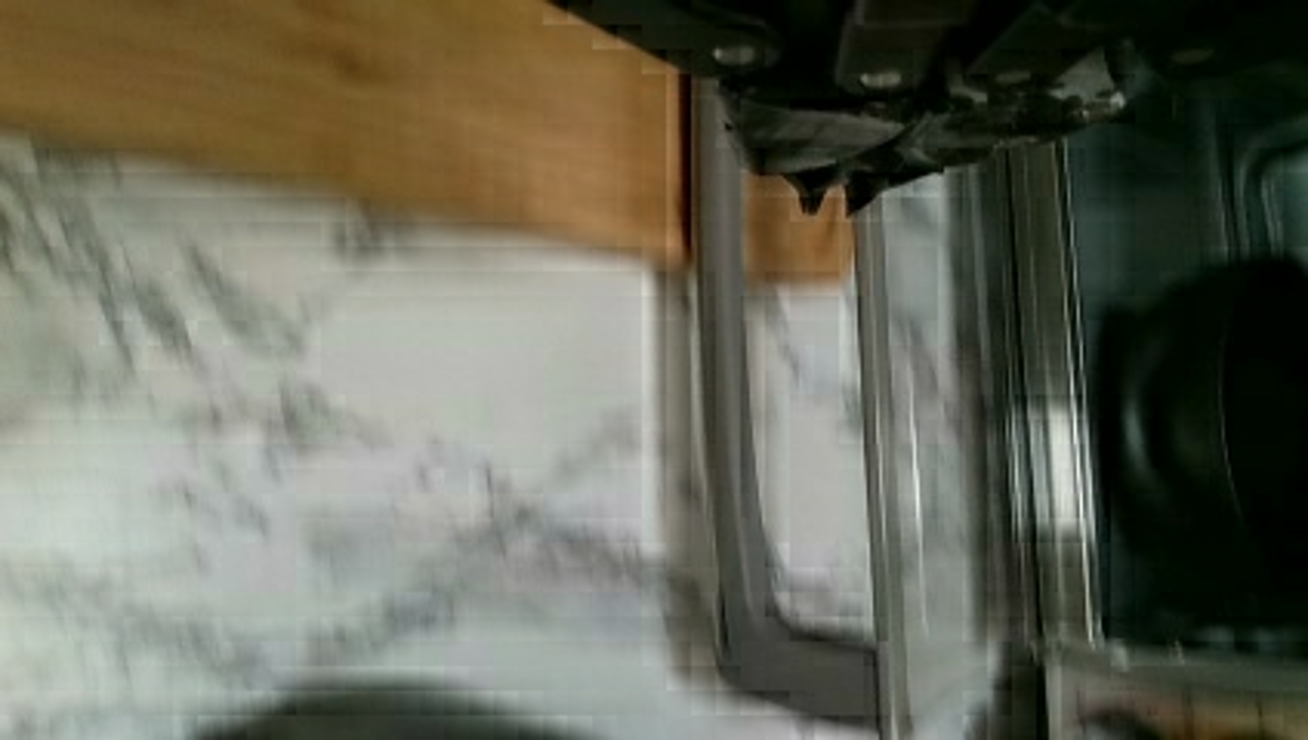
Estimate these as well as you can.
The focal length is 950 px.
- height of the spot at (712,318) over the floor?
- 3.1 cm.
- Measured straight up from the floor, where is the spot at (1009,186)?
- 2.5 cm.
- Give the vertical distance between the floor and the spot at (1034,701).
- 2.7 cm.
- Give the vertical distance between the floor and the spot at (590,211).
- 1.7 cm.
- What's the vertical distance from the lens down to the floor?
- 27.6 cm.
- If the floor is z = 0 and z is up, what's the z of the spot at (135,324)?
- 0.0 cm.
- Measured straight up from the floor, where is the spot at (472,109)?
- 1.8 cm.
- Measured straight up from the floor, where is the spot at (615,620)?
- 0.0 cm.
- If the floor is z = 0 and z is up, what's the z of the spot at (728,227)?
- 3.5 cm.
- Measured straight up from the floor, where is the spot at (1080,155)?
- 3.2 cm.
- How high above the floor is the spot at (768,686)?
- 4.8 cm.
